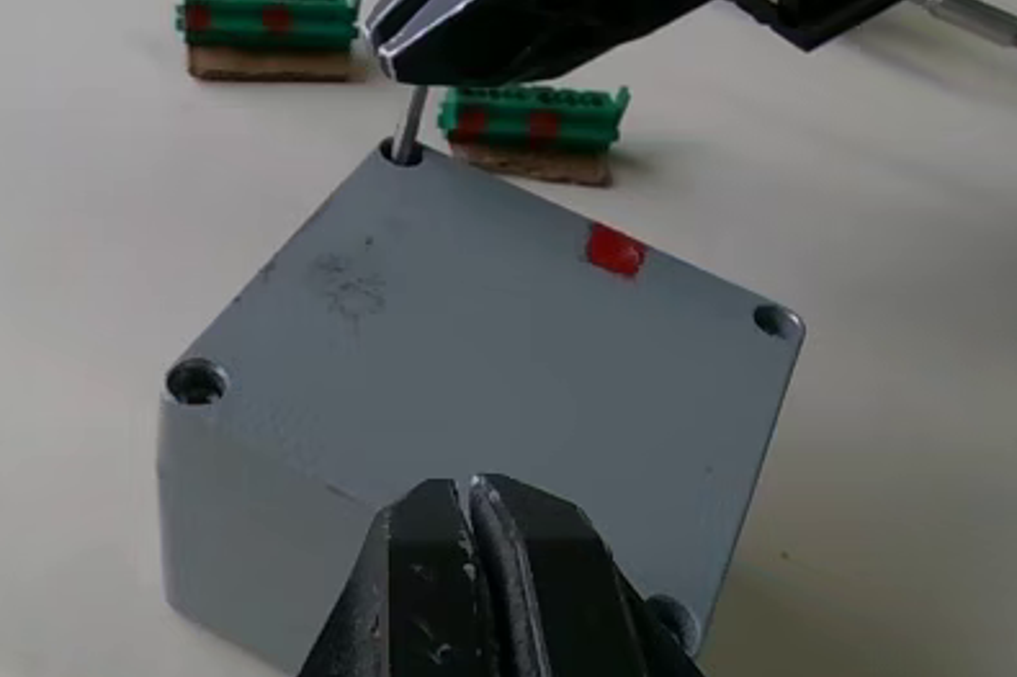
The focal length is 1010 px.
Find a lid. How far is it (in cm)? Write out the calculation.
Pixel: (508, 312)
Endpoints: (253, 282), (761, 460)
Size in the image = sqrt((761 - 253)**2 + (460 - 282)**2) = 538 px
Physical size ~ 7.5 cm
Distance = focal length * physical size / size in the image = 1010 * 7.5 / 538 = 14.1 cm
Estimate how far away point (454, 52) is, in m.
0.147
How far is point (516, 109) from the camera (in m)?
0.251
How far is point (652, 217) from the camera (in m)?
0.255
